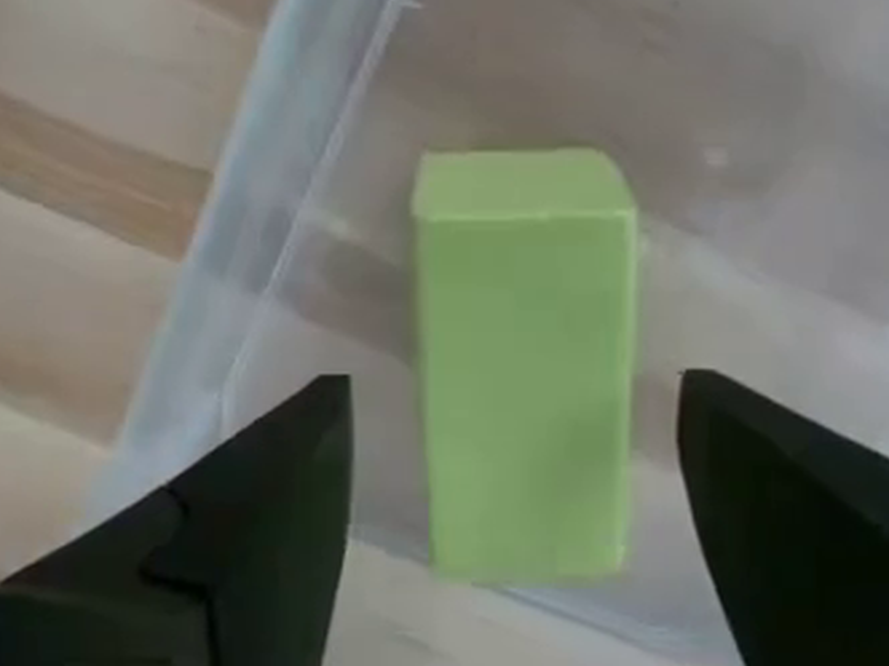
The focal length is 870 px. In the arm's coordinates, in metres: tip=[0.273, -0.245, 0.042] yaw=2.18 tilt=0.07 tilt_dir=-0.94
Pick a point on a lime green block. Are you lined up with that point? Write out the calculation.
Lime green block: at (523, 365)
Where the gripper would land: (528, 347)
Offset right in the image ≈ -0.001 m
Offset up in the image ≈ -0.003 m
Image right, in the arm's axes = (cos(yaw), sin(yaw)) = (cos(2.18), sin(2.18)) = (-0.572, 0.820)
Image up, in the arm's axes = (-sin(yaw), cos(yaw)) = (-0.820, -0.572)
Move = offset right × image right + offset up × image up = -0.001 × (-0.572, 0.820) + (-0.003) × (-0.820, -0.572) = (0.003, 0.001) m
Target = tip + move = (0.273, -0.245) + (0.003, 0.001) = (0.276, -0.244) m
Distance to move = √(0.003² + 0.001²) = 0.003 m
Lined up (within 0.02 m)? 0.003 < 0.02, so yes
